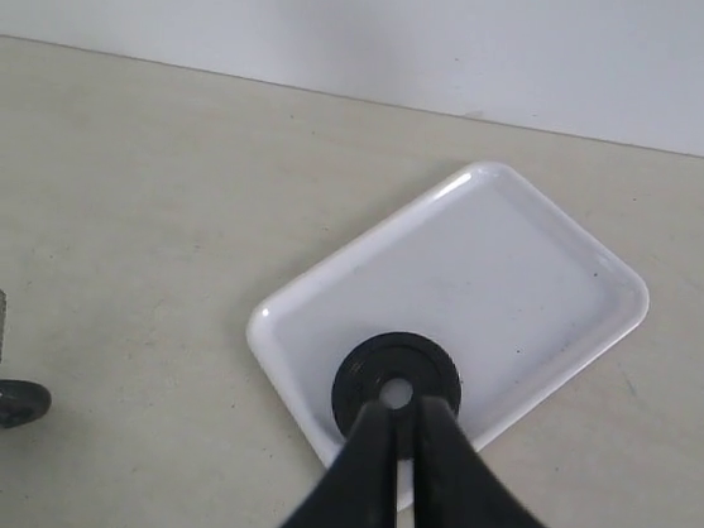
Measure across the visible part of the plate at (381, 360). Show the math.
True span: about 9.3 cm
Edge pixels: (332, 391), (456, 367)
Apparent span = sqrt((456 - 332)^2 + (391 - 367)^2) = 126 px
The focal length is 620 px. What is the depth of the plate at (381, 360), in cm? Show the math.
Depth = focal length * true span / apparent span = 620 * 9.3 / 126 = 45.8 cm
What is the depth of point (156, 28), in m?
0.673
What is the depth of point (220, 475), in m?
0.447
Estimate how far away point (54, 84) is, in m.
0.728
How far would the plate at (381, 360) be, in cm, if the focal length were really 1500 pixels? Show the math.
Depth = focal length * true span / apparent span = 1500 * 9.3 / 126 = 110.7 cm
